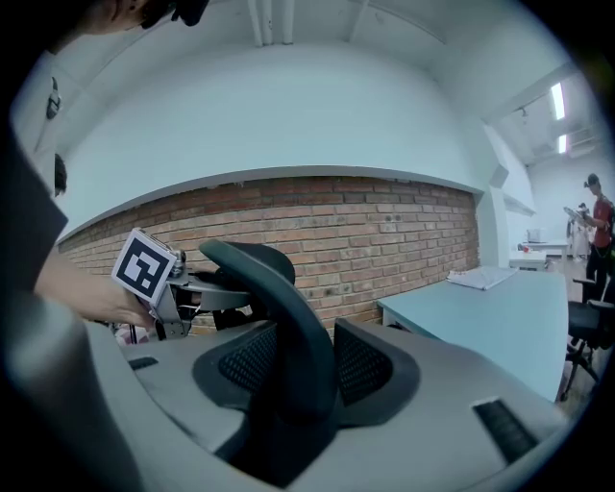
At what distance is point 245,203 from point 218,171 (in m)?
0.192

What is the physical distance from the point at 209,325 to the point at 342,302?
698mm

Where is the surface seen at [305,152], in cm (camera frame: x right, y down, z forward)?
(-0.9, -39.4, 55.7)

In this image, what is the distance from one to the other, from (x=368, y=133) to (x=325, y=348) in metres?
0.857

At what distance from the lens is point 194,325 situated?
598mm

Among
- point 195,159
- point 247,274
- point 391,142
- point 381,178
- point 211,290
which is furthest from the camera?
point 381,178

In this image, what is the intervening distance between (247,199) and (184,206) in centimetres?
36.6

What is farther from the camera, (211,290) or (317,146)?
(317,146)

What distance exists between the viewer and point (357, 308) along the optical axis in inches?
27.46

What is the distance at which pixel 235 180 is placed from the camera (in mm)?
599

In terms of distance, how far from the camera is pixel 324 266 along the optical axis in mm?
689

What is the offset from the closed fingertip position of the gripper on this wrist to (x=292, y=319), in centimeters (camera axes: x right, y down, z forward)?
(-0.2, -0.6, -2.3)

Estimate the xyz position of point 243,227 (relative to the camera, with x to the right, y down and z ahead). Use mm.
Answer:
(-304, -82, 657)

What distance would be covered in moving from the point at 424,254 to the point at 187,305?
106.7cm

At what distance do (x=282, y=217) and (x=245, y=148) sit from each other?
35.4 cm

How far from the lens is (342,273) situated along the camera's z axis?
2.283 ft

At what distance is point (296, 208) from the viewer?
685mm

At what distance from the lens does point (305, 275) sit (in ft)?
2.227

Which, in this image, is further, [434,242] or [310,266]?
[434,242]

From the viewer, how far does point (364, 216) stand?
71.7 cm

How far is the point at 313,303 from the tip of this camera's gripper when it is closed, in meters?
0.619

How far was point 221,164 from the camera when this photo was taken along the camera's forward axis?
0.521 meters

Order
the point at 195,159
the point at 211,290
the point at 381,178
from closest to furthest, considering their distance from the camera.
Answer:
the point at 211,290 < the point at 195,159 < the point at 381,178

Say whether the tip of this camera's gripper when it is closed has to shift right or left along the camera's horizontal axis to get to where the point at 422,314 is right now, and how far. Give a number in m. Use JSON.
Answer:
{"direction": "right", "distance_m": 0.487}

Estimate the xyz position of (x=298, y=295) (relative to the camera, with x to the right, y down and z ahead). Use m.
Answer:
(-0.006, 0.033, 0.089)

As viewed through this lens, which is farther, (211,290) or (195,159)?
(195,159)

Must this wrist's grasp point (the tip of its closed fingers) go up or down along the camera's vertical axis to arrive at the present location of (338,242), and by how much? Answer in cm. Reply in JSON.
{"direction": "up", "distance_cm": 6.2}
